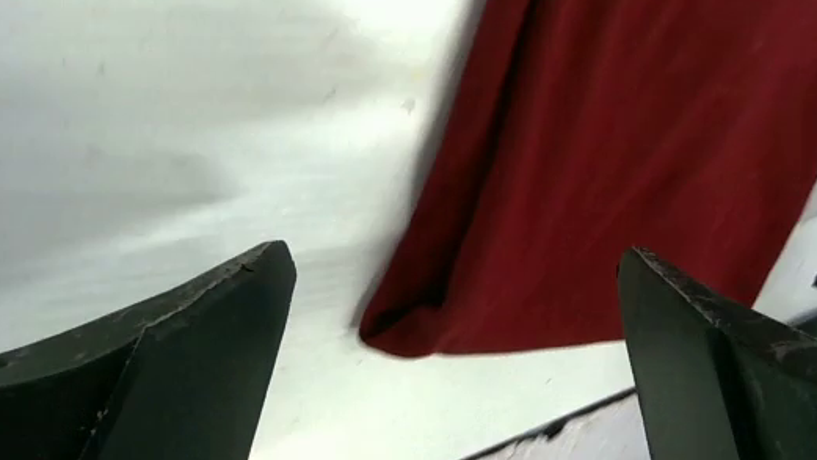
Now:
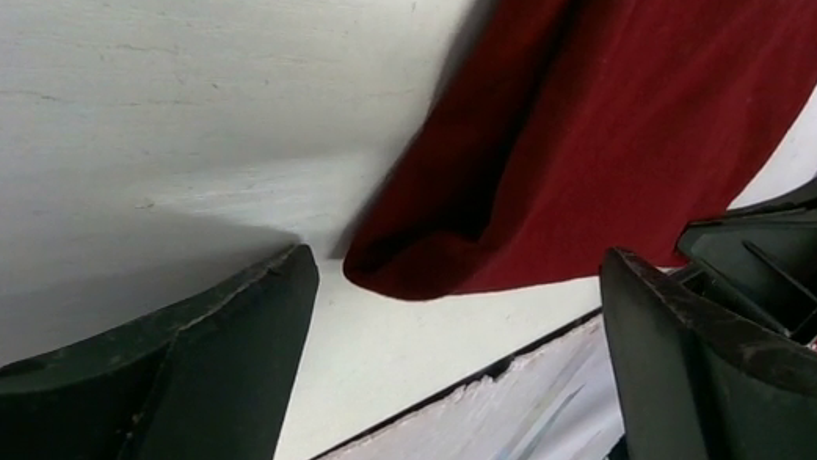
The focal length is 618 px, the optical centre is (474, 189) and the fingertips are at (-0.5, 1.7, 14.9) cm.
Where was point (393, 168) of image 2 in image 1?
[386, 264]
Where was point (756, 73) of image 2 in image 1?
[735, 151]
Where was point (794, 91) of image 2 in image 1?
[802, 167]
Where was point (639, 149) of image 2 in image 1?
[630, 226]
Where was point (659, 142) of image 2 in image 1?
[652, 217]
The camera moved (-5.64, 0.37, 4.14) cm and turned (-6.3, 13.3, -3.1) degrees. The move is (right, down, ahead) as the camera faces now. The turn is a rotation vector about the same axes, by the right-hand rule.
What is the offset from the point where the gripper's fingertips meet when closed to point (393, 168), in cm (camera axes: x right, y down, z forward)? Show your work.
Match in image 1: (386, 264)
Lens distortion: small
Corrected for the turn = (386, 264) rotated by (6.3, -13.3, 3.1) degrees = (231, 189)
Disparity in x = 231 - 393 = -162 px
Pixels from centre = 231 - 474 = -243 px
Depth = (focal length × move right - pixels from centre × move ahead) / disparity = (618 × (-5.64) - (-243) × 4.14) / (-162) = (-3485.52 - (-1006.02)) / (-162) = -2479.5 / (-162) = 15.3 cm
Right of the camera = (x - centre x) × depth / focal length = (393 - 474) × 15.3 / 618 = -2.0 cm
Down from the camera = (y - centre y) × depth / focal length = (168 - 189) × 15.3 / 618 = -0.5 cm
From the fingertips = (right, down, depth) - fingertips = (-2.0, -0.5, 15.3) - (-0.5, 1.7, 14.9) = (-1.5, -2.2, 0.4) cm
Would closing now pinch that exact spot? no
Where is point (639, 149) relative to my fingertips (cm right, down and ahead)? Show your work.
Match in image 1: (630, 226)
Lens distortion: small
Corrected for the turn = (630, 226) rotated by (6.3, -13.3, 3.1) degrees = (483, 162)
Disparity in x = 483 - 639 = -156 px
Pixels from centre = 483 - 474 = 9 px
Depth = (focal length × move right - pixels from centre × move ahead) / disparity = (618 × (-5.64) - 9 × 4.14) / (-156) = (-3485.52 - 37.26) / (-156) = -3522.78 / (-156) = 22.6 cm
Right of the camera = (x - centre x) × depth / focal length = (639 - 474) × 22.6 / 618 = 6.0 cm
Down from the camera = (y - centre y) × depth / focal length = (149 - 189) × 22.6 / 618 = -1.5 cm
From the fingertips = (right, down, depth) - fingertips = (6.0, -1.5, 22.6) - (-0.5, 1.7, 14.9) = (6.5, -3.2, 7.7) cm
Would closing now pinch that exact spot? no
